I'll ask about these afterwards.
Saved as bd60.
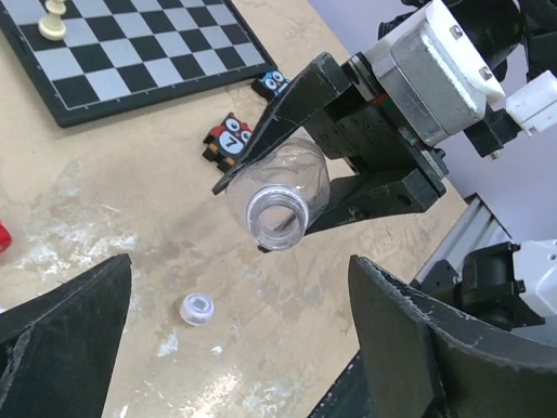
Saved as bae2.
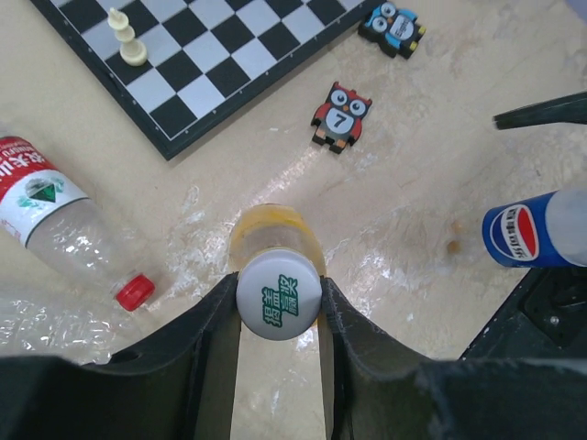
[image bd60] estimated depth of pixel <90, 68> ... 429 mm
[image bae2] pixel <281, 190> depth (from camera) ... 387 mm
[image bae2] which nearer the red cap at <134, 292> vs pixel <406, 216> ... The red cap at <134, 292>
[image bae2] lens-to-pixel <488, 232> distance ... 334 mm
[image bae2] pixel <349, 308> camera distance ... 103 mm
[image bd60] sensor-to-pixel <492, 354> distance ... 67 mm
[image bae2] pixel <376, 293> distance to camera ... 387 mm
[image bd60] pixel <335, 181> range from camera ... 284 mm
